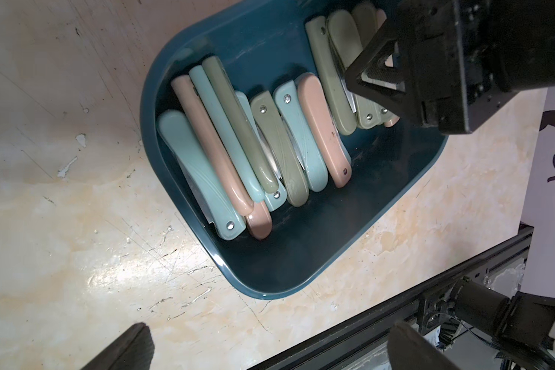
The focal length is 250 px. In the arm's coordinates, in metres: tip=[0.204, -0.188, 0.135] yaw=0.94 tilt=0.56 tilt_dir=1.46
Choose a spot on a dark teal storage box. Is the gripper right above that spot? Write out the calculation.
Dark teal storage box: pixel (317, 230)
Spot straight below the gripper: (191, 238)
Error right in the picture ≈ 0.093 m
Error up in the picture ≈ 0.002 m
Picture right, in the arm's axes = (cos(yaw), sin(yaw)) = (cos(0.94), sin(0.94)) = (0.590, 0.808)
Picture up, in the arm's axes = (-sin(yaw), cos(yaw)) = (-0.808, 0.590)
Move = error right · picture right + error up · picture up = 0.093 · (0.590, 0.808) + 0.002 · (-0.808, 0.590) = (0.053, 0.076) m
Goal = tip + move = (0.204, -0.188) + (0.053, 0.076) = (0.257, -0.112) m
Length of the move = √(0.053² + 0.076²) = 0.093 m
Lined up (within 0.02 m)? 0.093 ≥ 0.02, so no
